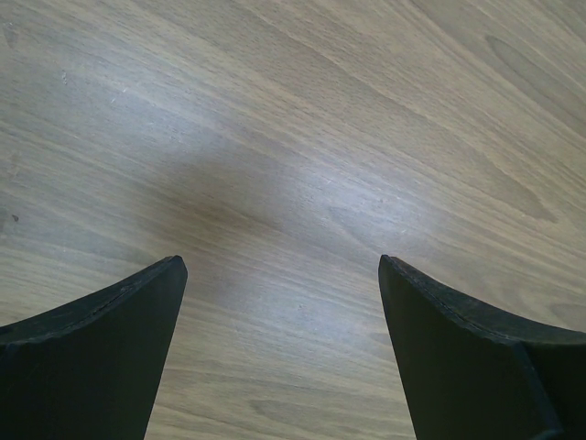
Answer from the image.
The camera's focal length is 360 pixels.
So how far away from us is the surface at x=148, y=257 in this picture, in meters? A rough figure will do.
Approx. 0.20m.
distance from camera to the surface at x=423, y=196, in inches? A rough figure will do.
Approx. 9in.
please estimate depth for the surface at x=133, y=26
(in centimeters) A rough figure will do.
Approx. 18cm.
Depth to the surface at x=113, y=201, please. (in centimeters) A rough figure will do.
Approx. 19cm.
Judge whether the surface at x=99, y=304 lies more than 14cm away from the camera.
No.
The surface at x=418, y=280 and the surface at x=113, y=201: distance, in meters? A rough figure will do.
Approx. 0.16m.
